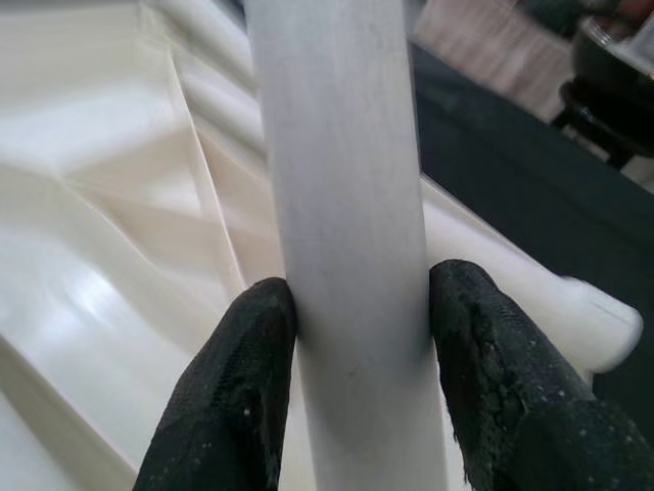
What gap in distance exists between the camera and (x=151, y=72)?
0.903 ft

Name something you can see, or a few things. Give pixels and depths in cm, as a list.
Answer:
- leg (337,184): 8.3 cm

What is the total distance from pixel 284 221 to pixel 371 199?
19 mm

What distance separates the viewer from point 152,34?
0.968ft

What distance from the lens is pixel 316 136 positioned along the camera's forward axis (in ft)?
0.27

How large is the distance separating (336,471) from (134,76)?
272 millimetres

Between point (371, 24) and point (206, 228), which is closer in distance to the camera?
point (371, 24)

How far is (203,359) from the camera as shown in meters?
0.07

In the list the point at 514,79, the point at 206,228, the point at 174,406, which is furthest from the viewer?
the point at 514,79

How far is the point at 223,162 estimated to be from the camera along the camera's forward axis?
0.26m

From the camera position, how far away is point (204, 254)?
0.712 ft

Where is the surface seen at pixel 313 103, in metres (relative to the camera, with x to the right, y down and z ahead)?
(-0.003, -0.027, 0.081)

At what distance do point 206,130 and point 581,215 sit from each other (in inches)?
14.87

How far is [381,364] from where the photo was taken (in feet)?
0.29

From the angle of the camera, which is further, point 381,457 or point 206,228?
point 206,228

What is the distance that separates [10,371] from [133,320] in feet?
0.15

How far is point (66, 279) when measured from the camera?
0.18 m

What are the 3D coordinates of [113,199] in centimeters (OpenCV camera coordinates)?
(-11.1, -2.1, 21.3)
